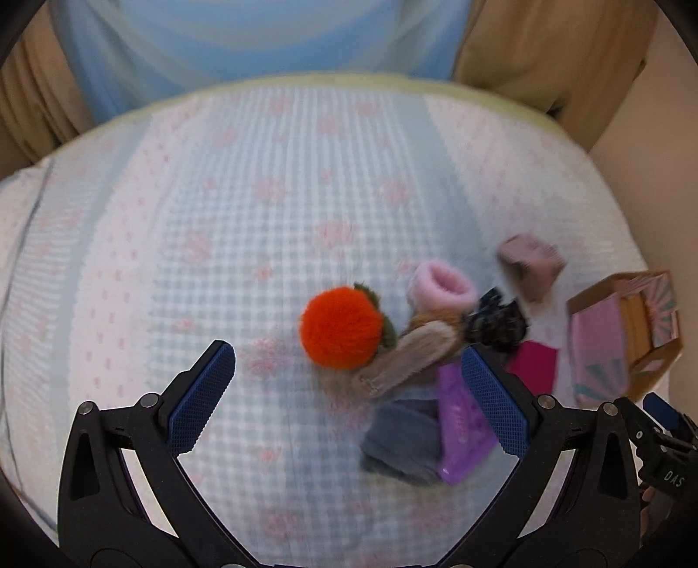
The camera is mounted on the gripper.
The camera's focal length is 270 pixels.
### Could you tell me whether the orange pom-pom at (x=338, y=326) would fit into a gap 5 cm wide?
no

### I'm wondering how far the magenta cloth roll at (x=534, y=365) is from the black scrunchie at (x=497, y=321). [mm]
79

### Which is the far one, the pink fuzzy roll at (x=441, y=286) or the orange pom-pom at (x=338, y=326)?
pink fuzzy roll

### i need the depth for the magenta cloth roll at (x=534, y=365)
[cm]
23.5

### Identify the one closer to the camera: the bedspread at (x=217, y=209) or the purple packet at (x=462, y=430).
purple packet

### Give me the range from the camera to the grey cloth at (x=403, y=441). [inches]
7.1

